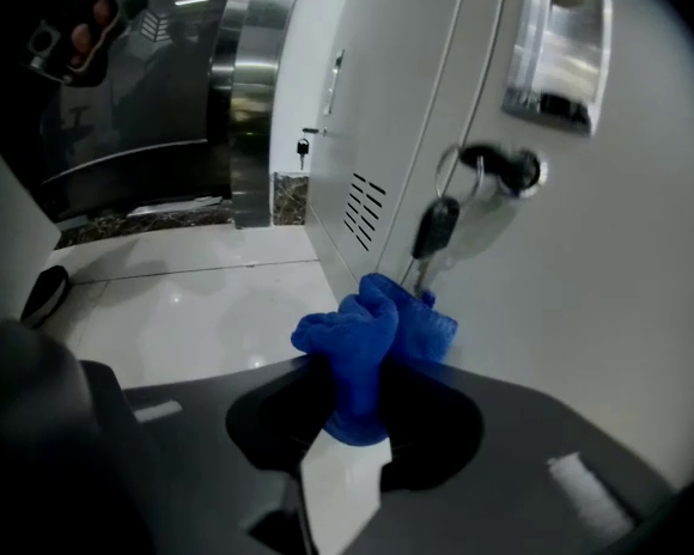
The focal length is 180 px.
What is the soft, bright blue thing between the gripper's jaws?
It is a blue cloth.

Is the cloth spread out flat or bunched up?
The cloth is bunched up.

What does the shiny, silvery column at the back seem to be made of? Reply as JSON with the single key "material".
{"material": "metal"}

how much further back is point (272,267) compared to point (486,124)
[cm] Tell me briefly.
Relative to point (486,124), point (272,267) is further back by 23.5 centimeters.

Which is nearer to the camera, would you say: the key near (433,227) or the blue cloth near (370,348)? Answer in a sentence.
Looking at the key near (433,227) and the blue cloth near (370,348), the camera sits closer to the key.

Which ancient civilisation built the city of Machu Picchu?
Machu Picchu was built by the Inca.

